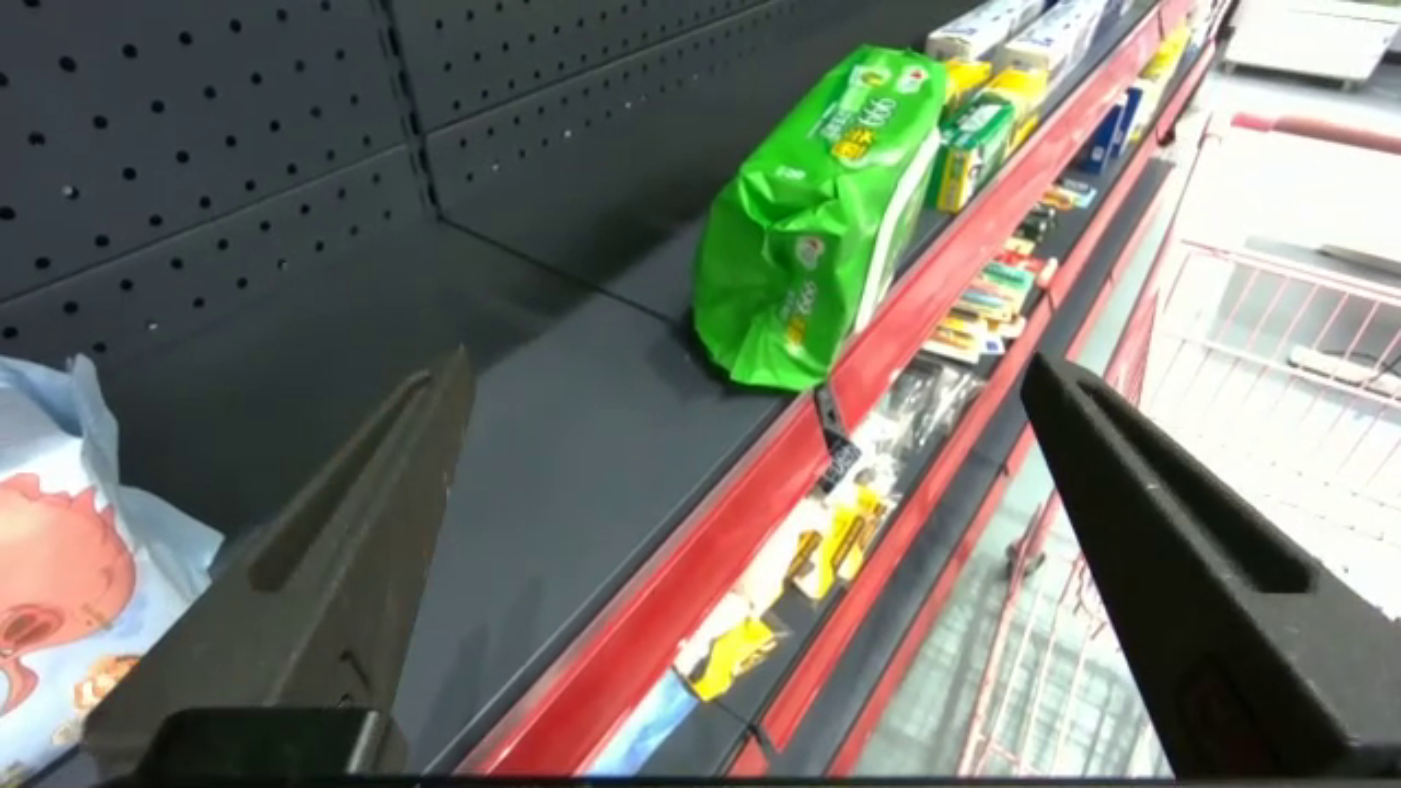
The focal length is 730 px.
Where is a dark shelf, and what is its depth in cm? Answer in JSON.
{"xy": [568, 416], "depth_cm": 36.0}
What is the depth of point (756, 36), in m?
0.766
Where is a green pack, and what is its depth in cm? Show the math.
Position in the image: (821, 209)
Edges: (731, 178), (877, 239)
Span in pixels = √((877 - 731)² + (239 - 178)²) = 158 px
Physical span ≈ 6.9 cm
Depth = focal length · physical span / span in pixels = 730 · 6.9 / 158 = 31.9 cm
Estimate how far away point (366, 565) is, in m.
0.092
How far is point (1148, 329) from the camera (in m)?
0.801
